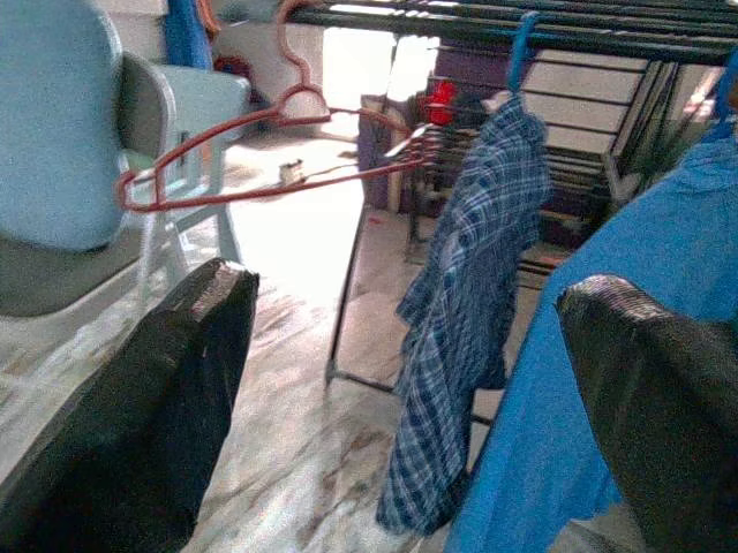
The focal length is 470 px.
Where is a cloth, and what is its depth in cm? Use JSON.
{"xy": [457, 308], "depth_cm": 43.6}
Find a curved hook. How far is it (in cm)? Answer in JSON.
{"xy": [528, 20], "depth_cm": 37.6}
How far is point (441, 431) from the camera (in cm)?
45.7
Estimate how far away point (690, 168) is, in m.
0.362
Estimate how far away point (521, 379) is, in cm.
36.0
